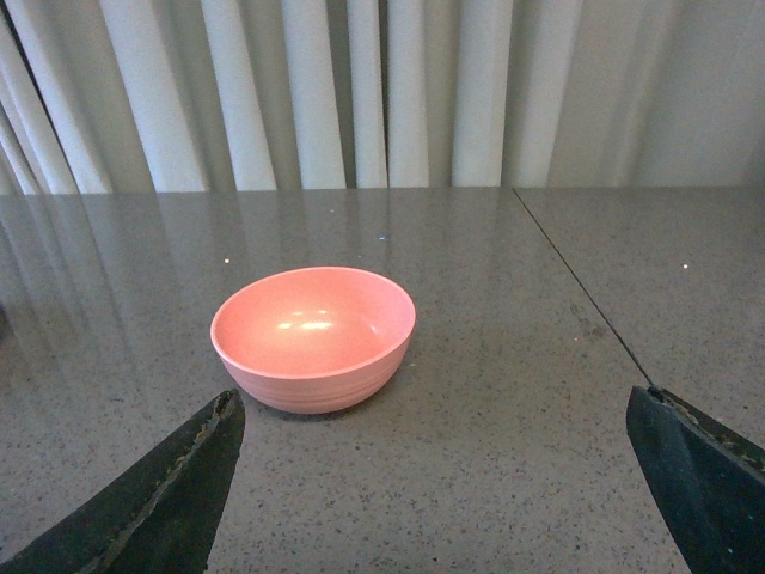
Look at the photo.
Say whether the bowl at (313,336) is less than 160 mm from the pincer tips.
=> No
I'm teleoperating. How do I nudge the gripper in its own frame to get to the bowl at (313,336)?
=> 65 mm left; 156 mm down; 242 mm forward
